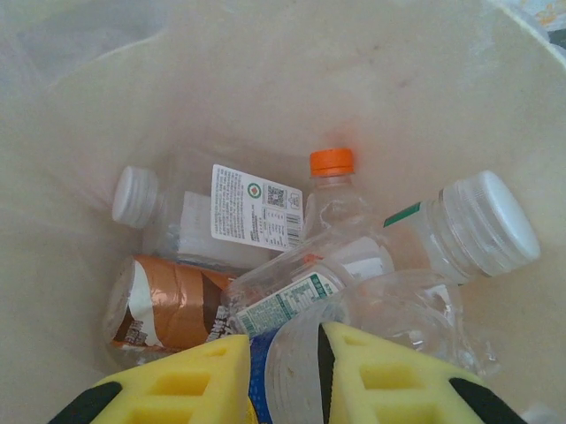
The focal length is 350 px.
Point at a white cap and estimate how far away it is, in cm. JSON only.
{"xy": [138, 185], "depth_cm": 22.5}
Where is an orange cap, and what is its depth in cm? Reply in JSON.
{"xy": [329, 162], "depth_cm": 23.8}
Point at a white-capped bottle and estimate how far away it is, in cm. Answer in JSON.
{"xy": [466, 234], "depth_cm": 13.7}
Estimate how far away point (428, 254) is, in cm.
15.0
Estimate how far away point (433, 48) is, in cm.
15.8
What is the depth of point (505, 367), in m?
0.141
